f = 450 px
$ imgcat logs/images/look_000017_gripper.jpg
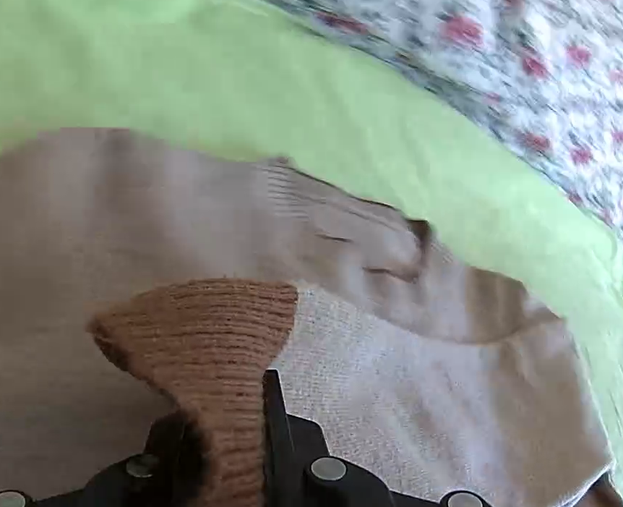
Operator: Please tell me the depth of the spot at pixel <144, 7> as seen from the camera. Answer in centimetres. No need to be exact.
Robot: The spot at pixel <144, 7> has a depth from the camera of 29 centimetres.
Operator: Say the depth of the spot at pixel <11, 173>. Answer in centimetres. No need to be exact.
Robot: The depth at the spot at pixel <11, 173> is 18 centimetres.
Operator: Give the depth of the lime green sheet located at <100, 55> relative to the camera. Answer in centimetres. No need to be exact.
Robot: Relative to the camera, the lime green sheet located at <100, 55> sits at a depth of 27 centimetres.
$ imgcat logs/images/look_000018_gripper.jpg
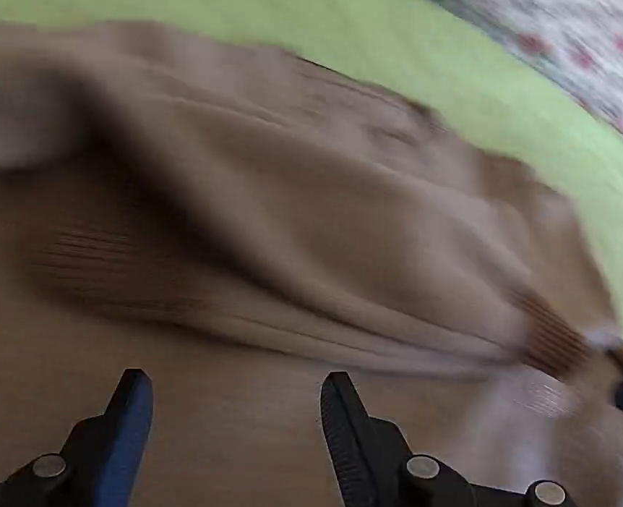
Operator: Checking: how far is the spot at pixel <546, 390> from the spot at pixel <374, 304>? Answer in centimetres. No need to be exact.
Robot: The Euclidean distance from the spot at pixel <546, 390> to the spot at pixel <374, 304> measures 17 centimetres.
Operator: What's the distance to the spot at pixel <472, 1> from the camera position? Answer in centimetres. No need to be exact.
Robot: The depth at the spot at pixel <472, 1> is 42 centimetres.
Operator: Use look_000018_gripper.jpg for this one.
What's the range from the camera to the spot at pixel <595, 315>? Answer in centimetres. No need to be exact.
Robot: The spot at pixel <595, 315> lies at roughly 30 centimetres from the camera.
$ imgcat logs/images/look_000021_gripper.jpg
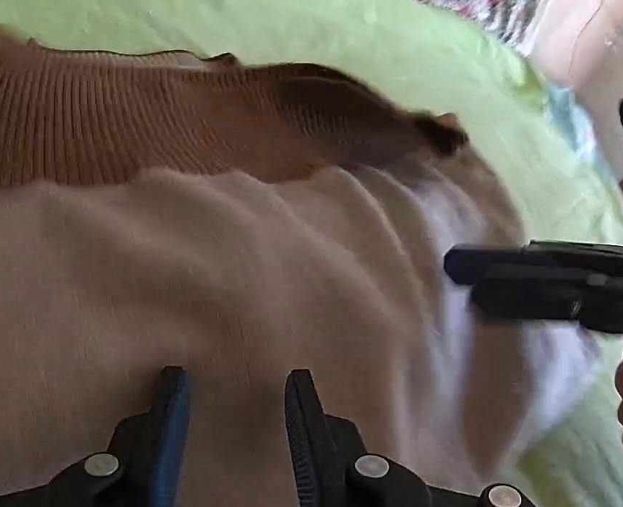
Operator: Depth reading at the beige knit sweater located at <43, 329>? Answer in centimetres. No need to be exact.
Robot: Relative to the camera, the beige knit sweater located at <43, 329> sits at a depth of 11 centimetres.
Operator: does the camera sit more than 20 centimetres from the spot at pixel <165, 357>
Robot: No
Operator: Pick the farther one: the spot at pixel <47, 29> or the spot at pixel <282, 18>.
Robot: In this photo, of the spot at pixel <47, 29> and the spot at pixel <282, 18>, the more distant one is the spot at pixel <282, 18>.
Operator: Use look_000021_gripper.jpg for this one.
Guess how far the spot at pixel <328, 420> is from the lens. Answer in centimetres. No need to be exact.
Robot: In camera coordinates, the spot at pixel <328, 420> has a depth of 10 centimetres.
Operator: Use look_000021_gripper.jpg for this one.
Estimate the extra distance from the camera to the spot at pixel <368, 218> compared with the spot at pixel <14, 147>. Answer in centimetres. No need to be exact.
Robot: Measured from the camera, the spot at pixel <368, 218> sits behind the spot at pixel <14, 147> by 6 centimetres.
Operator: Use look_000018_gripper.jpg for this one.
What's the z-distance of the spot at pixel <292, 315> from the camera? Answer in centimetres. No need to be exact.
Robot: The distance between the lens and the spot at pixel <292, 315> is 17 centimetres.
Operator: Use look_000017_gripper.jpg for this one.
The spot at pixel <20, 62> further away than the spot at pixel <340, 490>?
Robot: Yes
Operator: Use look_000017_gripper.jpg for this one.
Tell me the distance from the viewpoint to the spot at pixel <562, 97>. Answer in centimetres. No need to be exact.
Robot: The picture puts the spot at pixel <562, 97> at a depth of 46 centimetres.
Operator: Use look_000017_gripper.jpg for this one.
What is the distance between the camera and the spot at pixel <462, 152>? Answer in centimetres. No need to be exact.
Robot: The z-distance from the camera to the spot at pixel <462, 152> is 45 centimetres.
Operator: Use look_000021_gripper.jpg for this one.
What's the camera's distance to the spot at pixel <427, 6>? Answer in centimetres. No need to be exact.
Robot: The distance from the camera to the spot at pixel <427, 6> is 53 centimetres.
